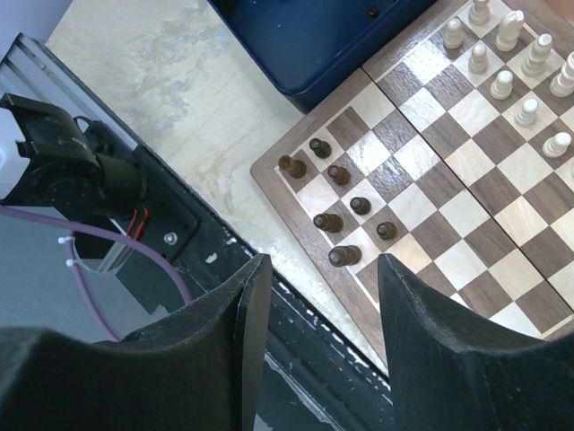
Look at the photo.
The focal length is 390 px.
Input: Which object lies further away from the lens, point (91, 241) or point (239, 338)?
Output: Point (91, 241).
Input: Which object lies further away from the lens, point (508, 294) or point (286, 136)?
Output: Point (286, 136).
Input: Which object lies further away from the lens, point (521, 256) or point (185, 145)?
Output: Point (185, 145).
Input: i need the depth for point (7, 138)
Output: About 12.0 in.
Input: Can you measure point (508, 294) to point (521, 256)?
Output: About 1.2 in.
